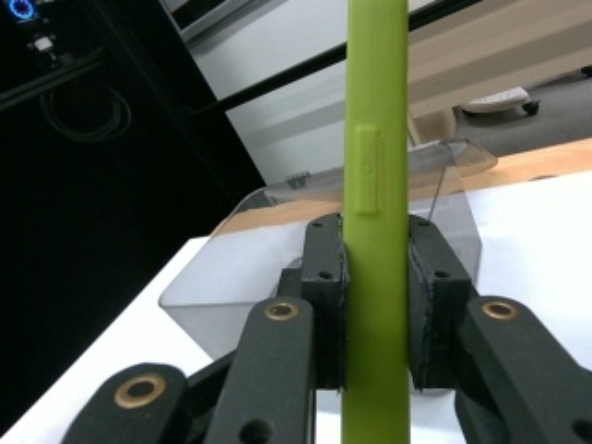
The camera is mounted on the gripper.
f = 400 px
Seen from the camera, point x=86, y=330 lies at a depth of 4.5 ft.
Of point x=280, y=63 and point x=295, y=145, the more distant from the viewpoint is point x=295, y=145.
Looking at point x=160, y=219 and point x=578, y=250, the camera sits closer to point x=578, y=250.
